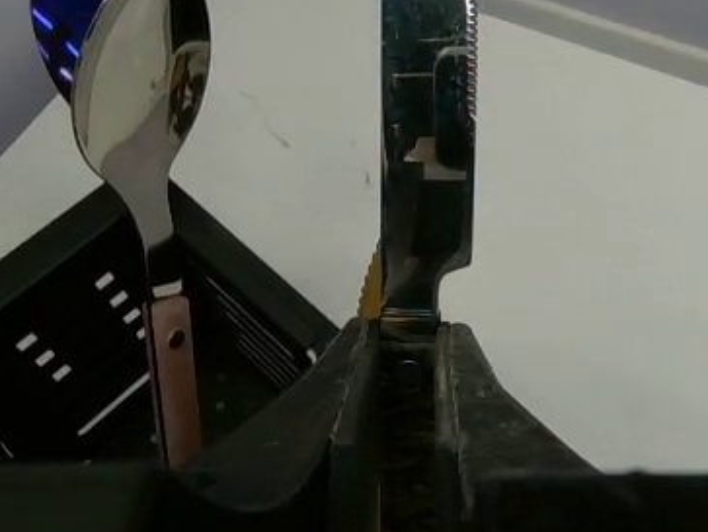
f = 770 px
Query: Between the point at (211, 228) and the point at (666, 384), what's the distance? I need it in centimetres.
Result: 21.0
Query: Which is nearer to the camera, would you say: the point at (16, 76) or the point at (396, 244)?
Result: point at (396, 244)
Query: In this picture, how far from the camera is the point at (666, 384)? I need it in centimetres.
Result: 32.2
